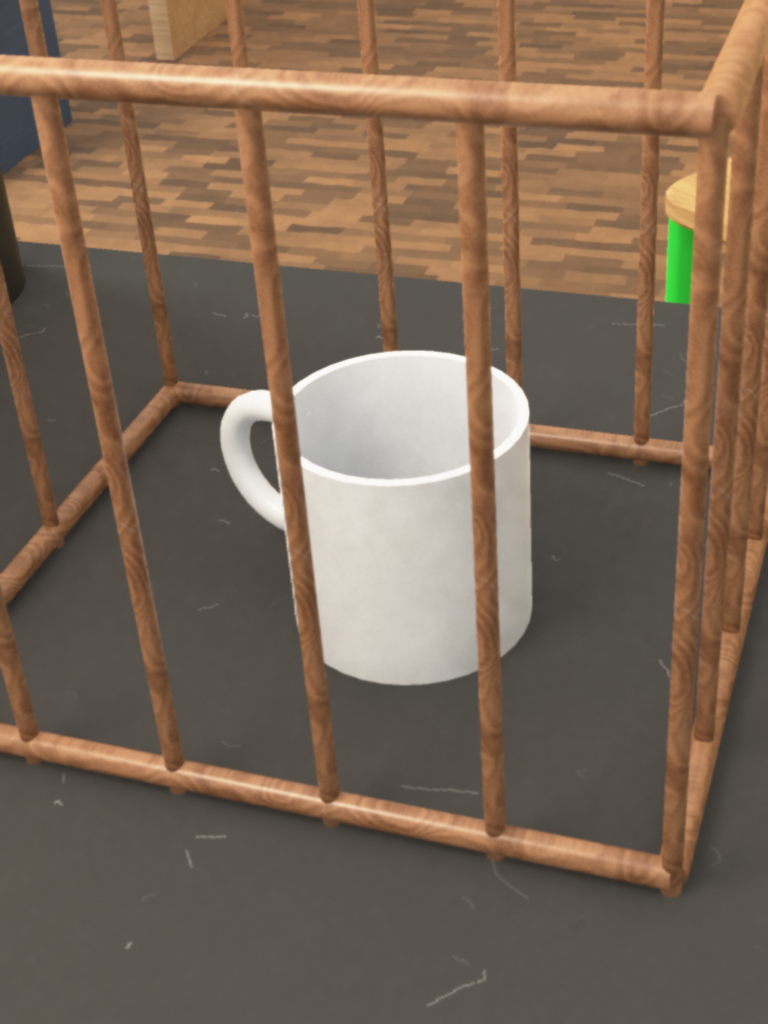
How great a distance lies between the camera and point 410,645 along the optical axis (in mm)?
481

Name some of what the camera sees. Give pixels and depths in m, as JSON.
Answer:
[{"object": "mug", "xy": [401, 527], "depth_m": 0.455}]

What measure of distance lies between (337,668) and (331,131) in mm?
2663

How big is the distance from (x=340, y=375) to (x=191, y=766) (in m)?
0.136

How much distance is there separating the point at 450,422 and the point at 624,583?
80 millimetres

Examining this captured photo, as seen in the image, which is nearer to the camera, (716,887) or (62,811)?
(716,887)

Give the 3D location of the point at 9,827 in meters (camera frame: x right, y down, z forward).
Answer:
(-0.108, 0.091, 0.451)

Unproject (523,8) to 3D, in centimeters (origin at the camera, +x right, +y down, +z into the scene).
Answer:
(32.0, -115.5, 358.7)

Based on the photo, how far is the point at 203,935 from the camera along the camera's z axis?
413 millimetres

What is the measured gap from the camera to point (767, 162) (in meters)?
0.397

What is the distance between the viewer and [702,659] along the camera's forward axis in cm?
43.1

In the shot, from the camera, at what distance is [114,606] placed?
533 mm

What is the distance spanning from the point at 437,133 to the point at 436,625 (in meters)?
2.631

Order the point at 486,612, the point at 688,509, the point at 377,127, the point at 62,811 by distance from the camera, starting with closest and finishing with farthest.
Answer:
the point at 688,509 < the point at 486,612 < the point at 62,811 < the point at 377,127

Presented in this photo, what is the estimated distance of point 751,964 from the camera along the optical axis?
394 mm

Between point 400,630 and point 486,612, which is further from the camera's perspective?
point 400,630

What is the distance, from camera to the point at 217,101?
0.322m

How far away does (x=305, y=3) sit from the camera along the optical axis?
146.72 inches
